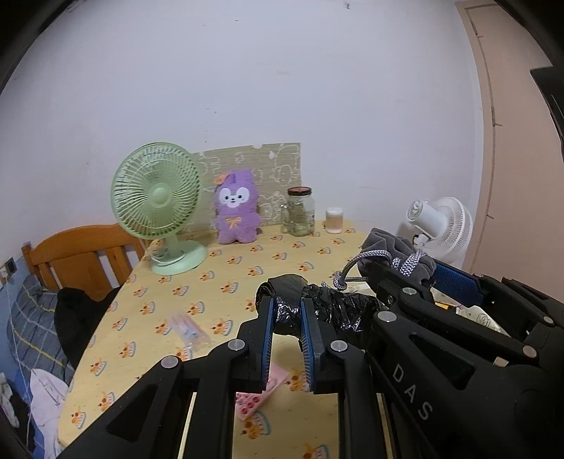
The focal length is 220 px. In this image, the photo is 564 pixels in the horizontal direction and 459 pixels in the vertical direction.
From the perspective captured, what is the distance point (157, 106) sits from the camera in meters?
0.501

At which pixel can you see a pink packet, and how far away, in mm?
(256, 397), 223 mm

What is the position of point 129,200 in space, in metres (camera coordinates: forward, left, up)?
(0.356, 0.319, 0.095)

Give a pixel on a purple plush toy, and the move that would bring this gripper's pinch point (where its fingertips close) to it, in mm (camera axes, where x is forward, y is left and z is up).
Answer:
(235, 212), offset (478, 140, 134)

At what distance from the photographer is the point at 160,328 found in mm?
338

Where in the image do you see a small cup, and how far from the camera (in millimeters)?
(334, 221), 658 millimeters

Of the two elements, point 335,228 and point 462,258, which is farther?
point 462,258

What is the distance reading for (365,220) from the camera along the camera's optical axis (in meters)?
0.814

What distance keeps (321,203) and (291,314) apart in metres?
0.689

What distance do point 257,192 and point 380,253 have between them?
0.566m

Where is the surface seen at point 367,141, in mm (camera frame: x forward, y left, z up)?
(678, -299, 381)

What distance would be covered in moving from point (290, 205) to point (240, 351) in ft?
1.920

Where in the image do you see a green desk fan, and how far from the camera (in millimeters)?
(159,205), 392 millimeters

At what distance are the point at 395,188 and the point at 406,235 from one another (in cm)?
23.8

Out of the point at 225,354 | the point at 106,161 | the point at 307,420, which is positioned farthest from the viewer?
the point at 106,161

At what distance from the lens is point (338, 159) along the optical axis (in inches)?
27.36

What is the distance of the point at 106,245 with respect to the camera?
2.069 feet

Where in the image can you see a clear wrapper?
(189, 330)

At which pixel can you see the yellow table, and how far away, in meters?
[219, 282], 0.467 meters

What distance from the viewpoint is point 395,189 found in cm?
77.8

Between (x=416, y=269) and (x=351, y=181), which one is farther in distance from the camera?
(x=351, y=181)

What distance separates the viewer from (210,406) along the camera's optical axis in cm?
4.5

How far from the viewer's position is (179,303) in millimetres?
406
